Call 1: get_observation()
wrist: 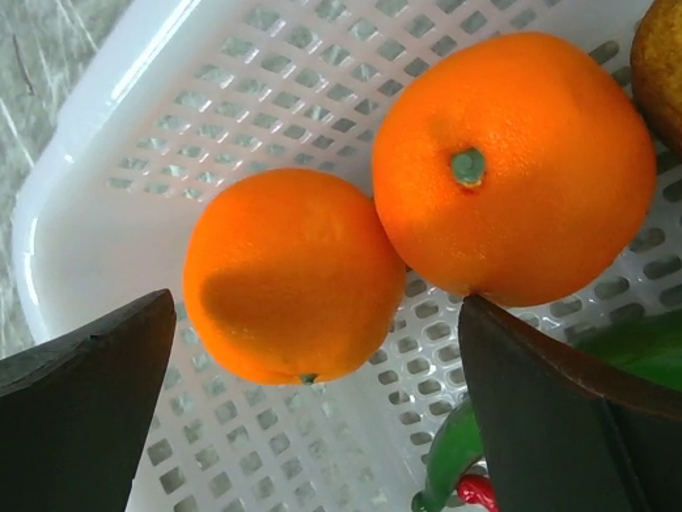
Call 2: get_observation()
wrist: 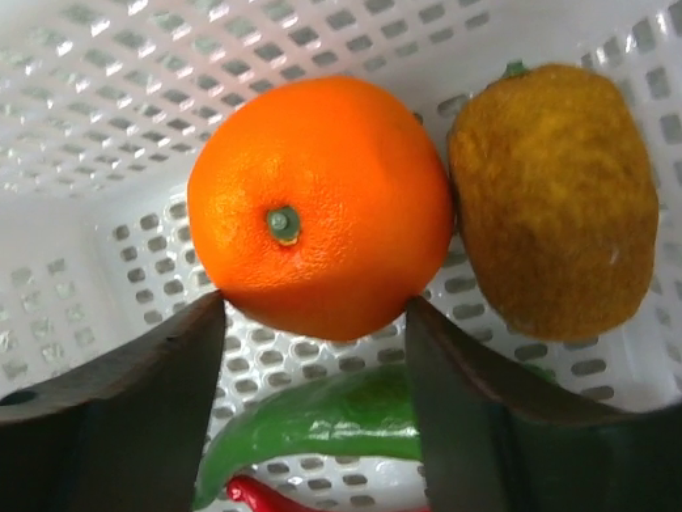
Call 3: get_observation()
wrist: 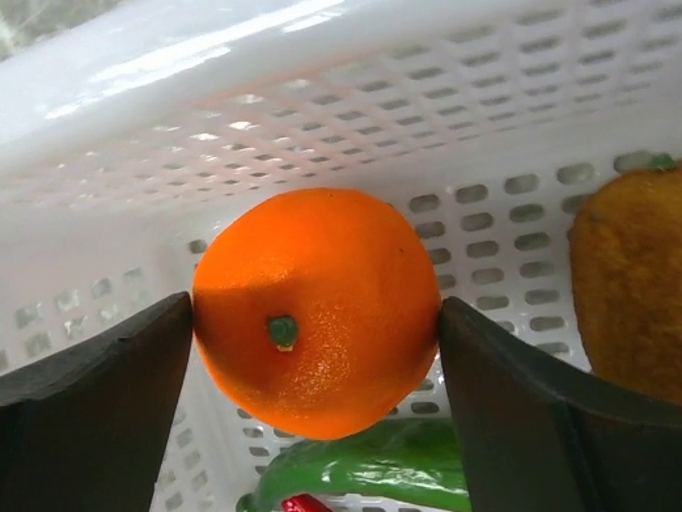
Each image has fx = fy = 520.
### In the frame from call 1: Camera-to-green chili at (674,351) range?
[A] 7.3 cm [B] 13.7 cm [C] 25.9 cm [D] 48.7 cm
B

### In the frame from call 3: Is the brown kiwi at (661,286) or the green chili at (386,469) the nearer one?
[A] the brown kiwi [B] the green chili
A

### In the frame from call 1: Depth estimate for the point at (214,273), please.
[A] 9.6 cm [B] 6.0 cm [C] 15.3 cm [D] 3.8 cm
C

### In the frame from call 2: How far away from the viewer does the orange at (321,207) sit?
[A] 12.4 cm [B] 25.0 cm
A

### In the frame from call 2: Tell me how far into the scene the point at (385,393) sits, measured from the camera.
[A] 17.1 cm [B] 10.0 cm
A

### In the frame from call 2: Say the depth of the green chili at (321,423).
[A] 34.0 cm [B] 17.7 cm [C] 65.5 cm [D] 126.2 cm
B

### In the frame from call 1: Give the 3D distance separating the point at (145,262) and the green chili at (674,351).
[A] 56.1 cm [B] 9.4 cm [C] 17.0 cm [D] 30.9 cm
C

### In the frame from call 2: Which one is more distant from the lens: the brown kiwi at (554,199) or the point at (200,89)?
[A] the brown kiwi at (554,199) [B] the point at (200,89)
B

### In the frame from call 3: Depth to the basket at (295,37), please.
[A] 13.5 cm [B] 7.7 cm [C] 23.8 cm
B

